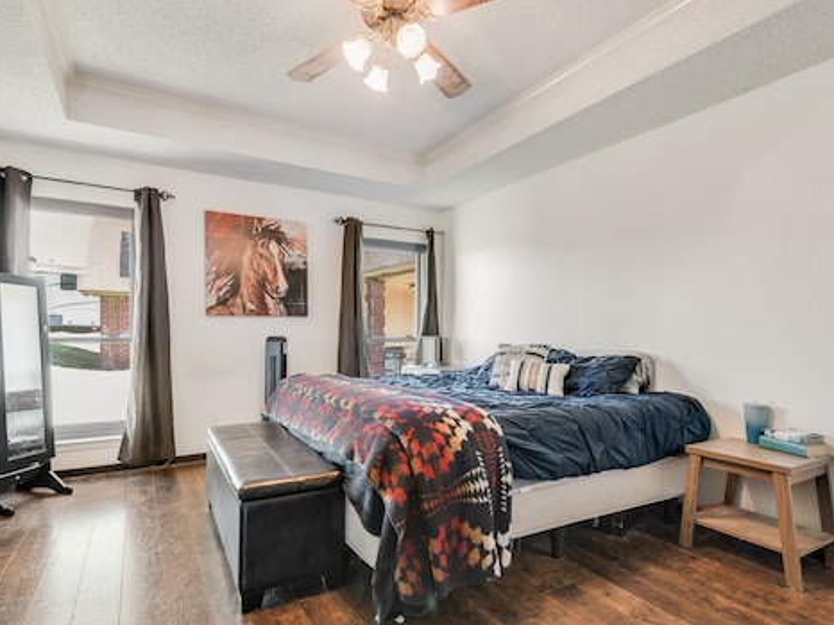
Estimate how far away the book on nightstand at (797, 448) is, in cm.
231.4
